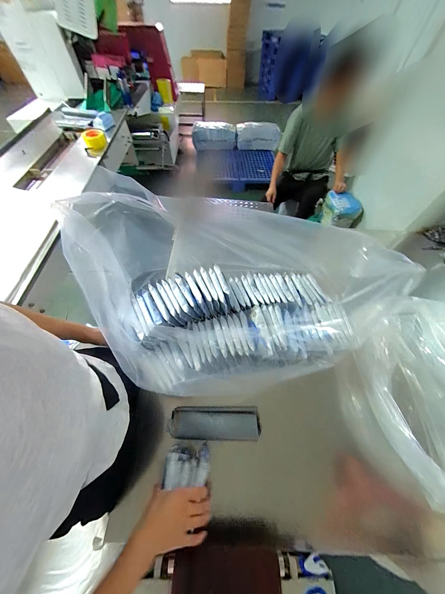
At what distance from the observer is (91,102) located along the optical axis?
1.883 meters

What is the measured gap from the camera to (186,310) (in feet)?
1.665

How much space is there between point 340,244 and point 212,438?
553 mm

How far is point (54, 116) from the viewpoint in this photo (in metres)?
1.453

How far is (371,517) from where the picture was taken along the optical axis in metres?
0.593

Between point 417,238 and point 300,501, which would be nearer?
point 300,501

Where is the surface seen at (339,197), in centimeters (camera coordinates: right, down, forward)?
(87.3, -73.9, 143.4)

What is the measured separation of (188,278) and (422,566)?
0.942 meters

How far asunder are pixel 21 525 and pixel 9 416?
0.079 metres

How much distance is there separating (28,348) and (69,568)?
2.560ft

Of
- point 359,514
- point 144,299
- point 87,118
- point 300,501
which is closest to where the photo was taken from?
point 144,299

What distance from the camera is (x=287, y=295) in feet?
2.016

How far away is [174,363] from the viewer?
0.485 meters

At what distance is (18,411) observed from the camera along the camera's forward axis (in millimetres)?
169

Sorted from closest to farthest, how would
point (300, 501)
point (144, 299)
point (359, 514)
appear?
point (144, 299) → point (359, 514) → point (300, 501)

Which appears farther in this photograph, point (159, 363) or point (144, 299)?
point (144, 299)

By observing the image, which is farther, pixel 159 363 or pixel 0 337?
pixel 159 363

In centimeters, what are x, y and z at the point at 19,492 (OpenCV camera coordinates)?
(-15.9, 15.2, 15.0)

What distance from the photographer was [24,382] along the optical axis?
18.5 centimetres

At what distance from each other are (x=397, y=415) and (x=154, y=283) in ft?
2.372

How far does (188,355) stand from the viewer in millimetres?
488

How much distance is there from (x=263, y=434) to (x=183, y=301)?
2.657 feet

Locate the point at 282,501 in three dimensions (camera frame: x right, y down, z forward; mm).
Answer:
(230, 779, 735)
